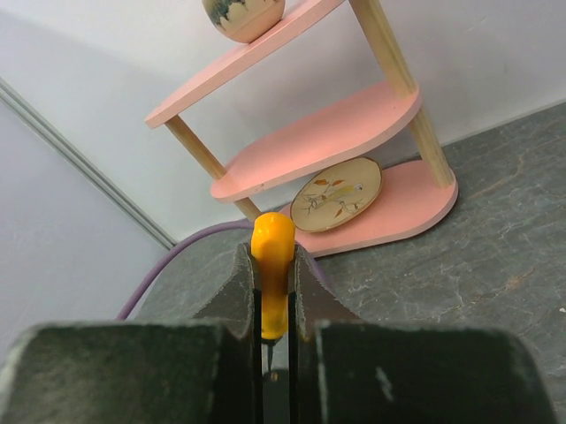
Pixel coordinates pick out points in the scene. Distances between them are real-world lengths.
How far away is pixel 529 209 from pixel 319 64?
0.426 metres

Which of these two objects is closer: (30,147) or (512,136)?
(512,136)

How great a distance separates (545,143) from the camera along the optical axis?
526mm

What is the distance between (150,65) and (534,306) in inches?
30.62

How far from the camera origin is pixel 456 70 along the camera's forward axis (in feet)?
1.959

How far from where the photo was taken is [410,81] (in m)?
0.451

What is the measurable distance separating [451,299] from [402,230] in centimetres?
12.9

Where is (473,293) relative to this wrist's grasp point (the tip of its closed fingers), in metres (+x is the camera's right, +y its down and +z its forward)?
(0.239, 0.082, 0.274)

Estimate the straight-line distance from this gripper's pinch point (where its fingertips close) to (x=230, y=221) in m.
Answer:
0.852

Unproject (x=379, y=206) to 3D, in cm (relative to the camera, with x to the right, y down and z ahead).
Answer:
(17.0, -1.1, 59.9)

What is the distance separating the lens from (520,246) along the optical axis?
432 mm

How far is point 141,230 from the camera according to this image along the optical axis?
3.486 ft

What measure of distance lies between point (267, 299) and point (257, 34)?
39.9cm

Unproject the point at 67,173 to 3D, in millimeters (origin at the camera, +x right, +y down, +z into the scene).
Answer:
(-576, -105, 923)

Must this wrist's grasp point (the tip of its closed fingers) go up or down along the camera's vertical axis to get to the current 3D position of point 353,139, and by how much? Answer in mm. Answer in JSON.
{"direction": "up", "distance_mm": 117}

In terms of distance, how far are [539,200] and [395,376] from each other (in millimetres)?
548

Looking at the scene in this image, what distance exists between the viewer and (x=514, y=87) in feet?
1.948

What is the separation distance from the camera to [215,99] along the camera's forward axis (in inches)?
29.67

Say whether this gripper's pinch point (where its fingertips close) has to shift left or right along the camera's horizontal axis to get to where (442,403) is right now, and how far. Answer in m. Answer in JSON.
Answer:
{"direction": "right", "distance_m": 0.016}

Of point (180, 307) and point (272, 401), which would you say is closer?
point (272, 401)

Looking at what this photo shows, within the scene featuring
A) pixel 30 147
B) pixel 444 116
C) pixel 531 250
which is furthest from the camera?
pixel 30 147

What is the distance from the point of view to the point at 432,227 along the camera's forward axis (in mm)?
534

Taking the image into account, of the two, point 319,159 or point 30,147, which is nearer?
point 319,159

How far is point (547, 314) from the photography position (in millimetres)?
361

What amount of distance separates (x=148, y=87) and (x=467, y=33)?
2.083 ft

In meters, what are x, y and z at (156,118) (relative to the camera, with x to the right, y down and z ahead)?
(-0.182, -0.137, 0.502)

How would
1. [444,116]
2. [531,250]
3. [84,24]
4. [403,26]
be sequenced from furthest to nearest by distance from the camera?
[84,24]
[444,116]
[403,26]
[531,250]
